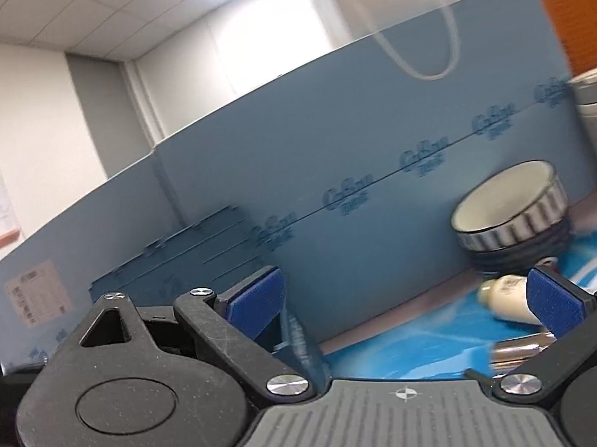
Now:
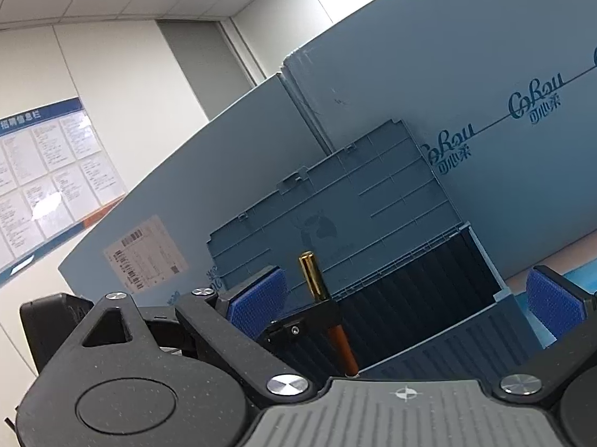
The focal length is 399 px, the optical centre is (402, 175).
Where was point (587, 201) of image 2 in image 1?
[394, 278]
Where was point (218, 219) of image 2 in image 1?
[99, 270]
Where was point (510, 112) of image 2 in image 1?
[325, 205]
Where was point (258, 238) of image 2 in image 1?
[127, 290]
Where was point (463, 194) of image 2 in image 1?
[286, 268]
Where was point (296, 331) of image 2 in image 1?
hidden
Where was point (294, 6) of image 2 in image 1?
[194, 58]
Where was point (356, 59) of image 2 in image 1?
[208, 153]
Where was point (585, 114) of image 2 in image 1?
[391, 207]
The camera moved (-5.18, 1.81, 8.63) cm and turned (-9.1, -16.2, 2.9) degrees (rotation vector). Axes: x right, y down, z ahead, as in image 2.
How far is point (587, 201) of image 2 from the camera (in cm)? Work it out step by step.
Same point in image 1: (394, 278)
Lens distortion: too large to triangulate
Estimated depth: about 33.0 cm
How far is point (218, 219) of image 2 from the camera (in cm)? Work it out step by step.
Same point in image 1: (99, 270)
Lens distortion: too large to triangulate
Estimated depth: about 38.4 cm
